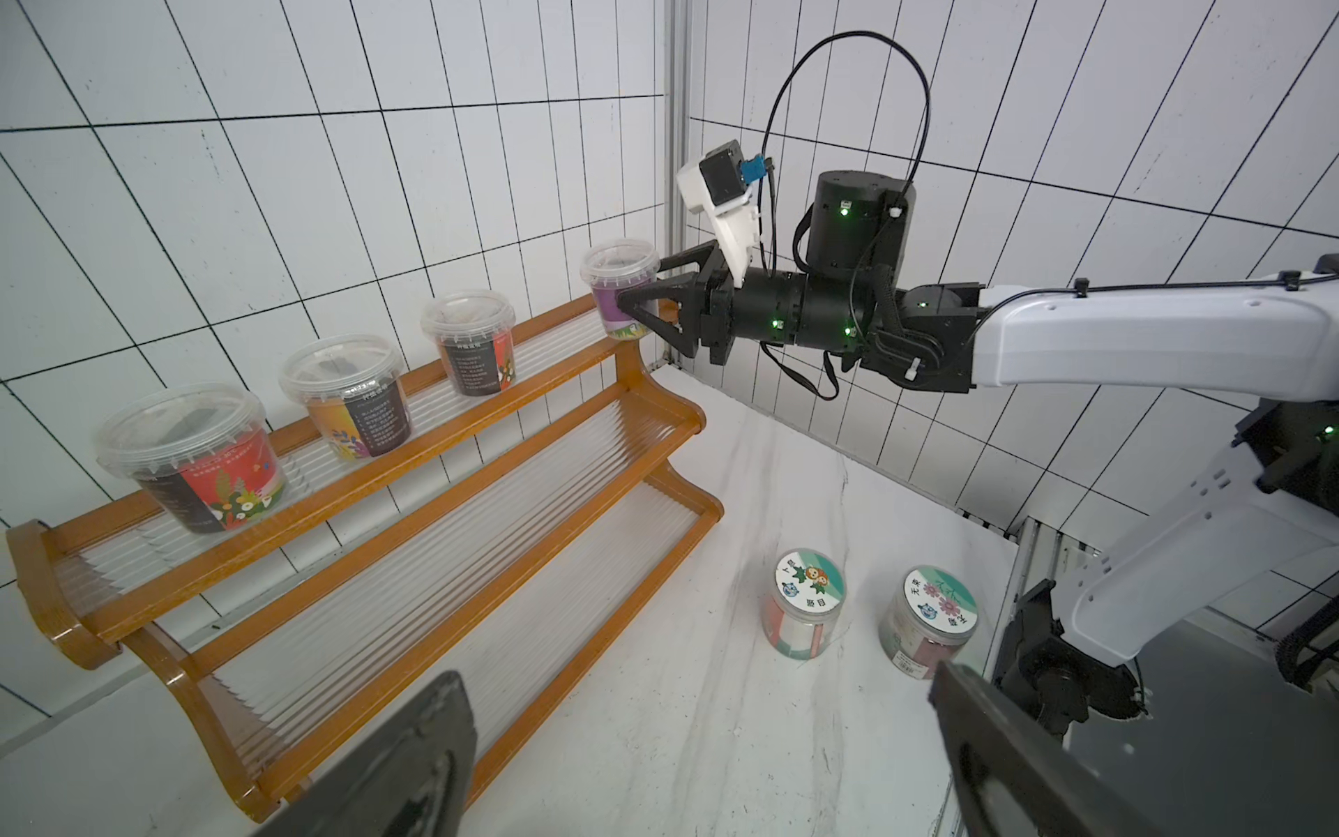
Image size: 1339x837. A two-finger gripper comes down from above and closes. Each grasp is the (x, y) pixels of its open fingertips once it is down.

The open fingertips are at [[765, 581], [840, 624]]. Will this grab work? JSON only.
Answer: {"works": true}

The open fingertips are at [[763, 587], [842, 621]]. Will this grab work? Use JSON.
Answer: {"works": true}

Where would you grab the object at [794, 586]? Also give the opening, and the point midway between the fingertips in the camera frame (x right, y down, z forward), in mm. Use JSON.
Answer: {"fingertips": [[766, 580], [842, 619]], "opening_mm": 90, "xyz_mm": [125, 190, 534]}

